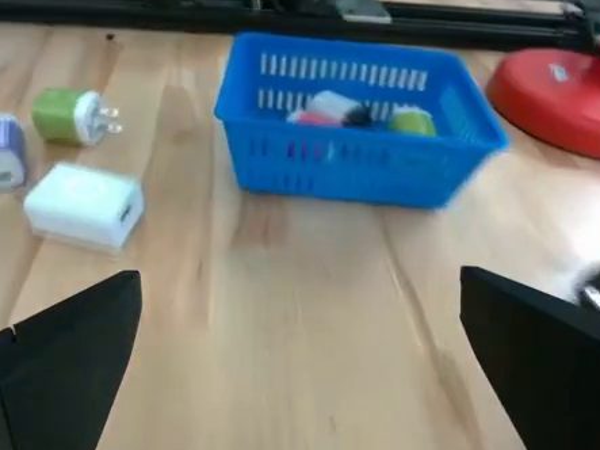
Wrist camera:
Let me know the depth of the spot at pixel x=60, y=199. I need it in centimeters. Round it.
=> Close to 21 cm.
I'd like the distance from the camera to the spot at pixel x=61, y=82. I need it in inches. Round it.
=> Approximately 13 in.
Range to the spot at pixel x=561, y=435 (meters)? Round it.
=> 0.08 m or so.
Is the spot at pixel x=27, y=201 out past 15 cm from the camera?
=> yes
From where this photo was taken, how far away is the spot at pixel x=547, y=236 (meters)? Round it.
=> It's about 0.27 m away.
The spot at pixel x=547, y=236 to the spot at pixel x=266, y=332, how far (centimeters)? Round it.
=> About 18 cm apart.
